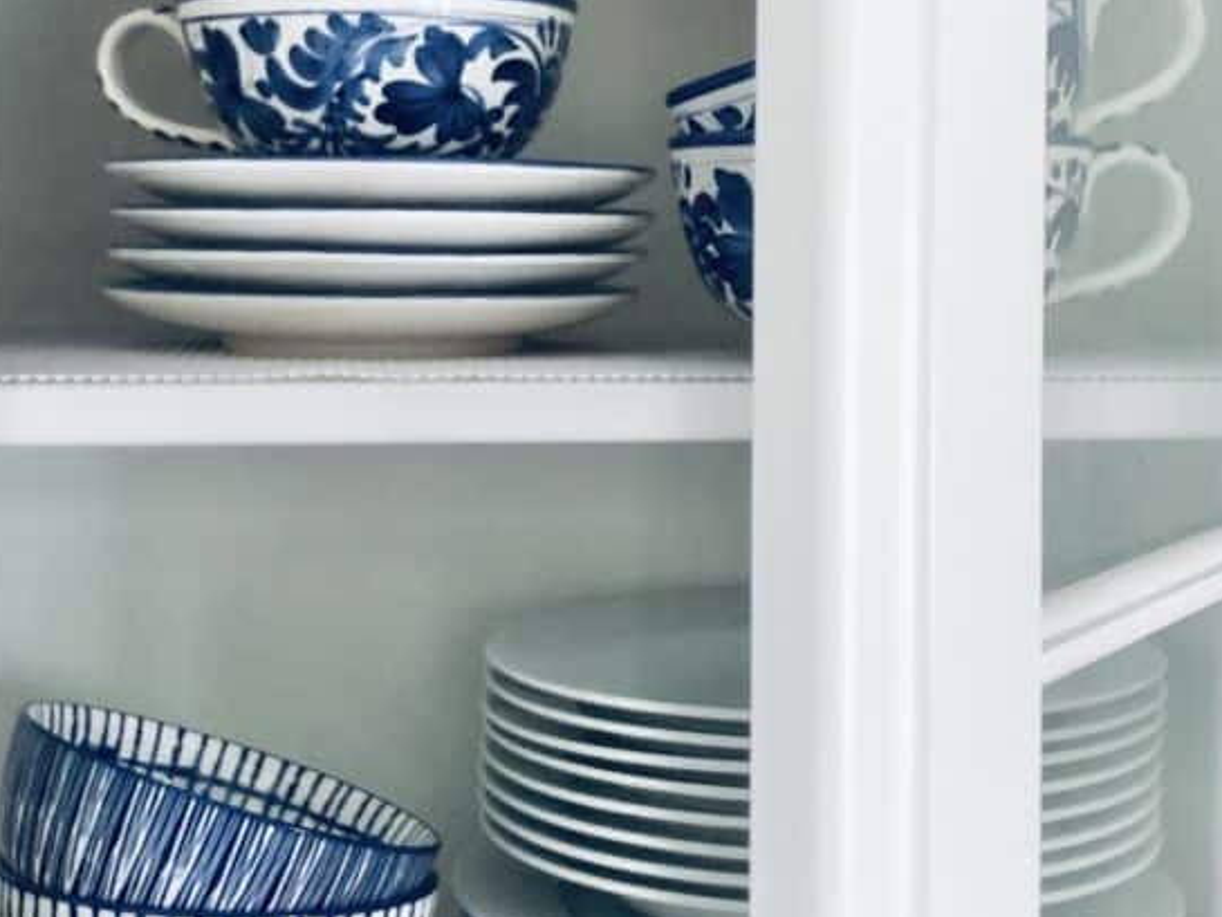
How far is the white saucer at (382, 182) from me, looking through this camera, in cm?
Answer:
99.1 cm.
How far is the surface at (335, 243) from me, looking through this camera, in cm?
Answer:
99.3 cm.
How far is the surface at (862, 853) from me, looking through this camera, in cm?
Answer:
77.7 cm.
